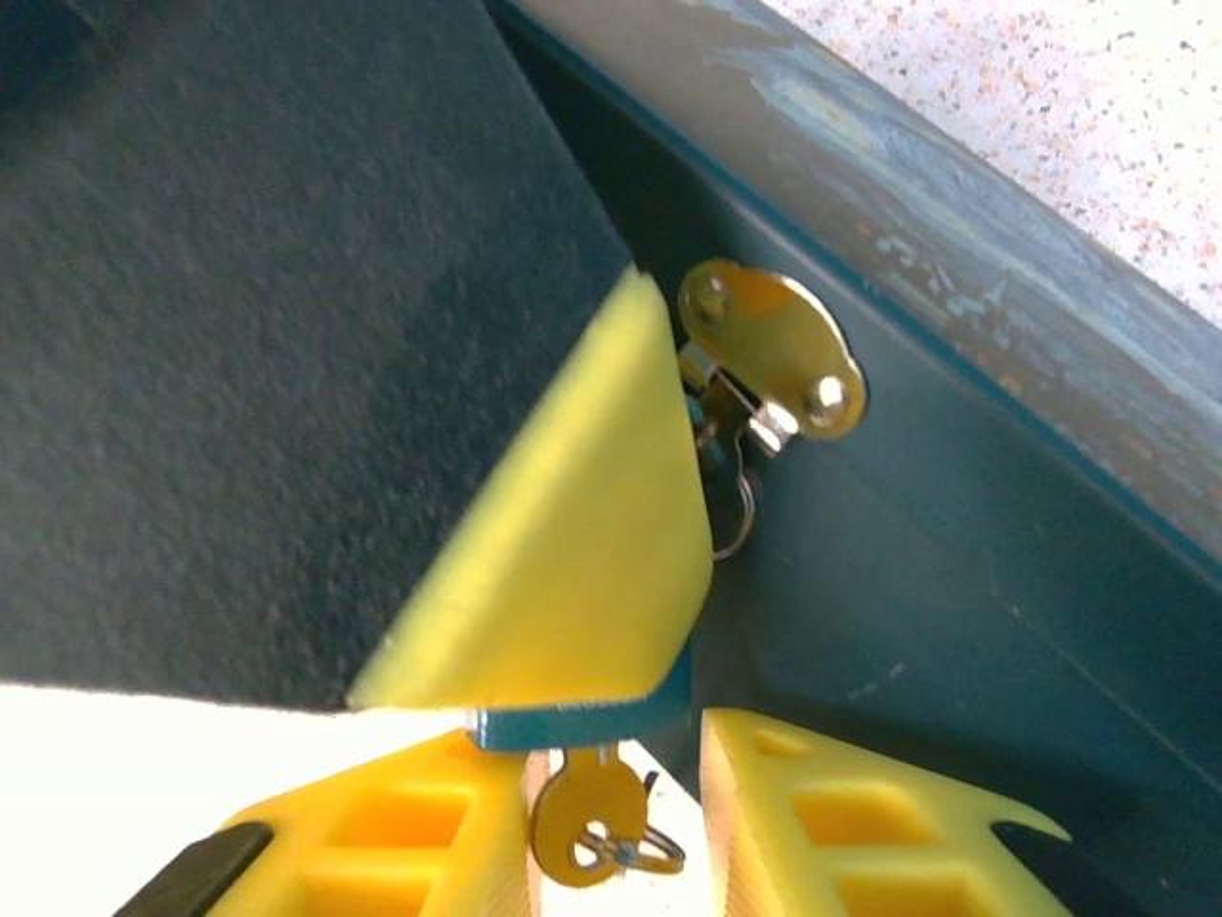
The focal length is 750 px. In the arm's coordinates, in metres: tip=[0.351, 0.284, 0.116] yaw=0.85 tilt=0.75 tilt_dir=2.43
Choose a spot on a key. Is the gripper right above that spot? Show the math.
Key: at (579, 818)
Spot straight below the gripper: (625, 744)
Offset right in the picture ≈ -0.005 m
Offset up in the picture ≈ -0.007 m
Picture right, in the arm's axes = (cos(yaw), sin(yaw)) = (cos(0.85), sin(0.85)) = (0.660, 0.751)
Picture up, in the arm's axes = (-sin(yaw), cos(yaw)) = (-0.751, 0.660)
Move = offset right × picture right + offset up × picture up = -0.005 × (0.660, 0.751) + (-0.007) × (-0.751, 0.660) = (0.002, -0.008) m
Goal = tip + move = (0.351, 0.284) + (0.002, -0.008) = (0.353, 0.276) m
Distance to move = √(0.002² + (-0.008)²) = 0.008 m
Lined up (within 0.02 m)? 0.008 < 0.02, so yes
